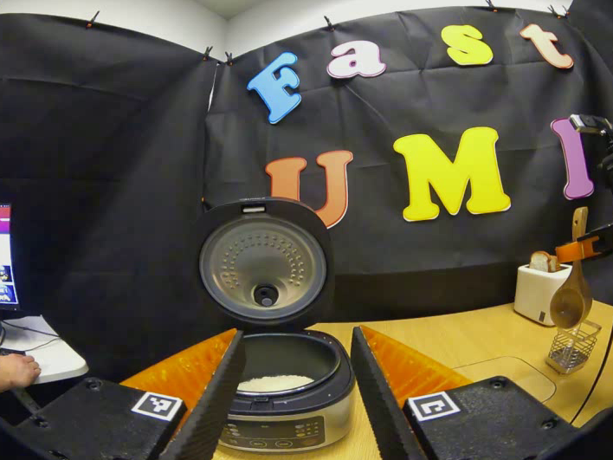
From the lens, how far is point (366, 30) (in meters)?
0.749

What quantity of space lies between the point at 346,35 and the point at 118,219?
44.61 inches

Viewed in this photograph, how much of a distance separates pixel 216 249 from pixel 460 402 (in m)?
0.381

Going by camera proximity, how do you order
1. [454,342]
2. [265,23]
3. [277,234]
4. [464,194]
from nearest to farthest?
[277,234] < [454,342] < [464,194] < [265,23]

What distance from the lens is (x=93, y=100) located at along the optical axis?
61.8 cm

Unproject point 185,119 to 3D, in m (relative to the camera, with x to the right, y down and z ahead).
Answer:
(-0.496, -0.508, 0.961)

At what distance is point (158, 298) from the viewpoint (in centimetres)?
86.8

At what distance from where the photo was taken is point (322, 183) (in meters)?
0.840

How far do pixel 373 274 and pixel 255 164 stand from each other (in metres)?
0.589

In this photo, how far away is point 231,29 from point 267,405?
7.048ft

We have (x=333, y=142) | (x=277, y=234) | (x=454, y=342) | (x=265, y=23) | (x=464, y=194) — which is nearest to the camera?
(x=277, y=234)

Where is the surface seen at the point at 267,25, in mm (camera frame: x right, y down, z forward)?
(-233, -1389, 1205)

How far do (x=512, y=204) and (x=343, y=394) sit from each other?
685 millimetres

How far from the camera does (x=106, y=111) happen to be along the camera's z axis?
67.6 centimetres

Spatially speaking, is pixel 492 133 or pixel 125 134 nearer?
pixel 492 133

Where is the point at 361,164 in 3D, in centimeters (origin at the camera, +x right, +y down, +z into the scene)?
(16.5, -22.2, 79.0)

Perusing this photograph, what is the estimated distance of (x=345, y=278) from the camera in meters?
0.807

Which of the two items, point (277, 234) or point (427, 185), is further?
point (427, 185)

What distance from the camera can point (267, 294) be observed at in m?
0.415

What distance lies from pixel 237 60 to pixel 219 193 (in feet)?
2.404

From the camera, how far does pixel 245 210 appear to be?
35.5 cm

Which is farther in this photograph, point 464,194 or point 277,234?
point 464,194

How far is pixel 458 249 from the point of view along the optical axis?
67.4 cm
